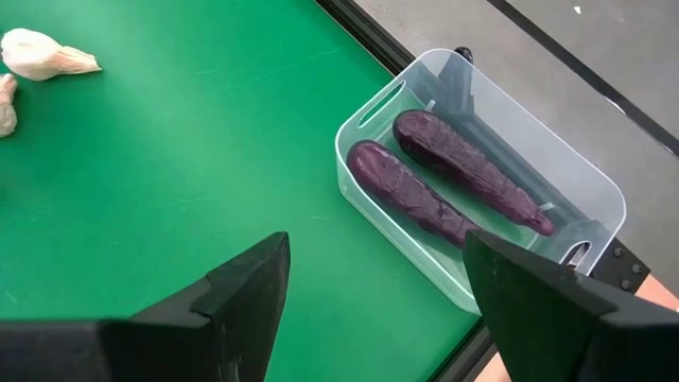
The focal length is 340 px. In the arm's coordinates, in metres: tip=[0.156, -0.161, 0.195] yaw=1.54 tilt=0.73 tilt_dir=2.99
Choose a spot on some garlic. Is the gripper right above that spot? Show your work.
Garlic: pixel (40, 59)
Spot straight below the gripper: (328, 295)
Gap right in the image ≈ -0.258 m
Gap up in the image ≈ 0.192 m
Image right, in the arm's axes = (cos(yaw), sin(yaw)) = (cos(1.54), sin(1.54)) = (0.031, 1.000)
Image up, in the arm's axes = (-sin(yaw), cos(yaw)) = (-1.000, 0.031)
Move = gap right * image right + gap up * image up = -0.258 * (0.031, 1.000) + 0.192 * (-1.000, 0.031) = (-0.200, -0.252) m
Target = tip + move = (0.156, -0.161) + (-0.200, -0.252) = (-0.044, -0.413) m
Distance to move = sqrt((-0.200)^2 + (-0.252)^2) = 0.322 m
Lined up (within 0.02 m)? 0.322 >= 0.02, so no
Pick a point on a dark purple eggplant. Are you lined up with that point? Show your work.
Dark purple eggplant: pixel (430, 141)
Spot straight below the gripper: (328, 295)
Gap right in the image ≈ 0.084 m
Gap up in the image ≈ 0.126 m
Image right, in the arm's axes = (cos(yaw), sin(yaw)) = (cos(1.54), sin(1.54)) = (0.031, 1.000)
Image up, in the arm's axes = (-sin(yaw), cos(yaw)) = (-1.000, 0.031)
Move = gap right * image right + gap up * image up = 0.084 * (0.031, 1.000) + 0.126 * (-1.000, 0.031) = (-0.123, 0.088) m
Target = tip + move = (0.156, -0.161) + (-0.123, 0.088) = (0.033, -0.073) m
Distance to move = sqrt((-0.123)^2 + 0.088^2) = 0.151 m
Lined up (within 0.02 m)? 0.151 >= 0.02, so no
